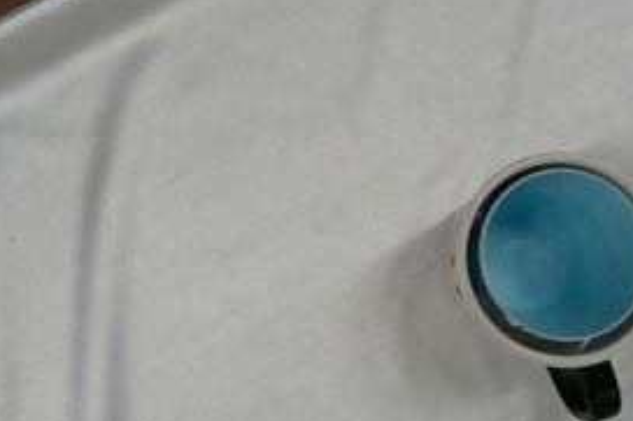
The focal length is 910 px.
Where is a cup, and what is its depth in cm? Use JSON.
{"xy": [552, 243], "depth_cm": 46.0}
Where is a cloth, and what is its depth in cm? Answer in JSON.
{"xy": [108, 266], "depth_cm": 49.1}
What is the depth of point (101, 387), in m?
0.483
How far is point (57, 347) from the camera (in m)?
0.486
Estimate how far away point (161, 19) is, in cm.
50.5
